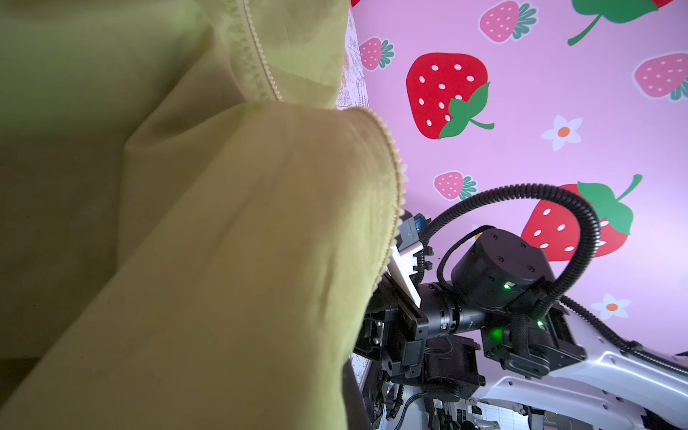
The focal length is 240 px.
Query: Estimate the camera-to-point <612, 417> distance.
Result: 31.1cm, roughly.
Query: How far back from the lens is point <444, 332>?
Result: It's roughly 25.6cm from the lens.
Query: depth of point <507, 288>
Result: It's 21.7cm away.
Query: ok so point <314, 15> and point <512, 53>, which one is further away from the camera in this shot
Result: Point <512, 53> sits farther back.
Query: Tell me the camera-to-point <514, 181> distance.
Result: About 54.9cm.
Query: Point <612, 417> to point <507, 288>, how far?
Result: Roughly 28.8cm.
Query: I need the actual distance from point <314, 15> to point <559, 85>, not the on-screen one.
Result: I'd say 55.7cm.
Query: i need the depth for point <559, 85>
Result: It's about 47.7cm away.
